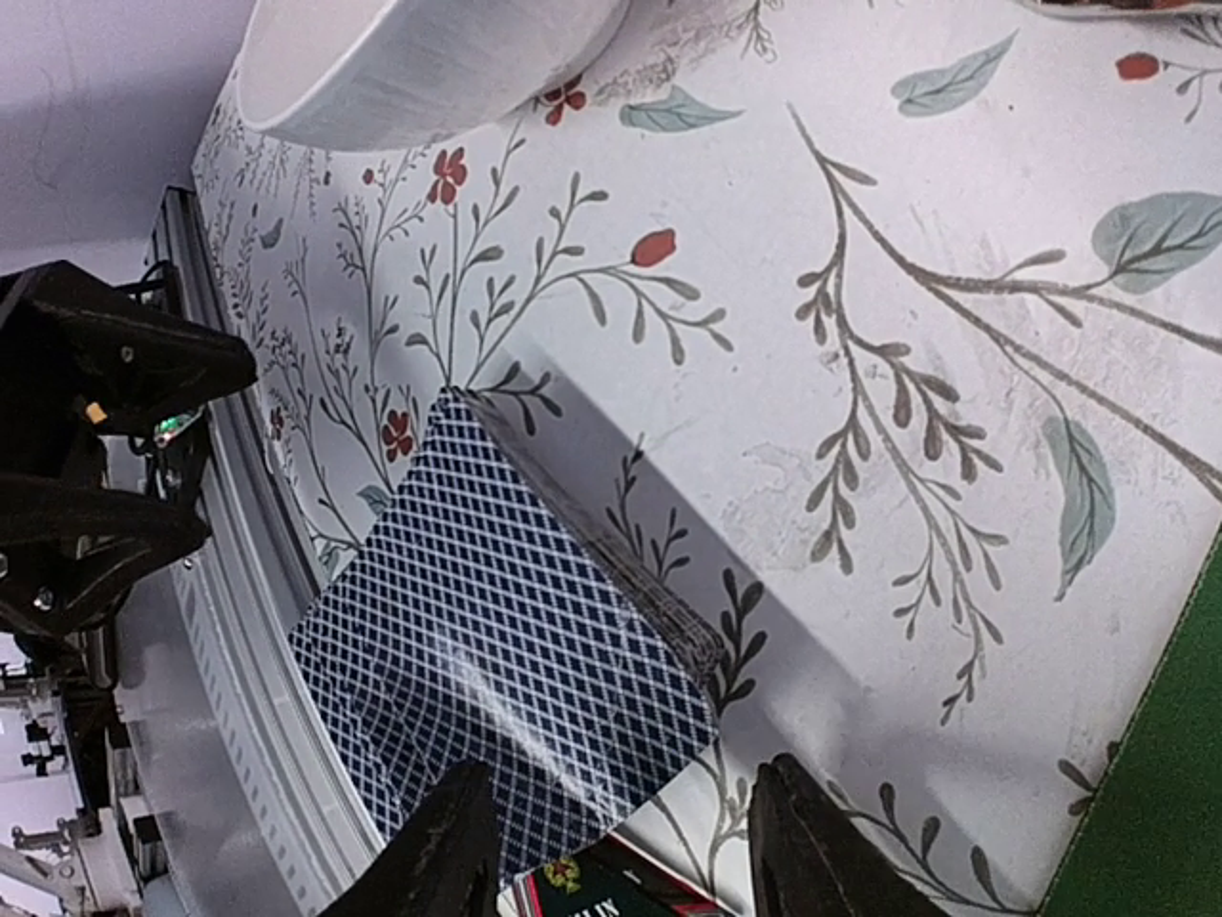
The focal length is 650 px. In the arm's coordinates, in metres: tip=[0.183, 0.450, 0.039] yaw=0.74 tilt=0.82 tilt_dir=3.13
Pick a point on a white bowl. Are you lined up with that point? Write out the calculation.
White bowl: at (337, 75)
Going straight down, the gripper lands at: (658, 768)
Error right in the picture ≈ -0.028 m
Error up in the picture ≈ 0.116 m
Picture right, in the arm's axes = (cos(yaw), sin(yaw)) = (cos(0.74), sin(0.74)) = (0.738, 0.674)
Picture up, in the arm's axes = (-sin(yaw), cos(yaw)) = (-0.674, 0.738)
Move = error right · picture right + error up · picture up = -0.028 · (0.738, 0.674) + 0.116 · (-0.674, 0.738) = (-0.099, 0.067) m
Goal = tip + move = (0.183, 0.450) + (-0.099, 0.067) = (0.084, 0.517) m
Distance to move = √((-0.099)² + 0.067²) = 0.120 m
Lined up (within 0.02 m)? 0.120 ≥ 0.02, so no
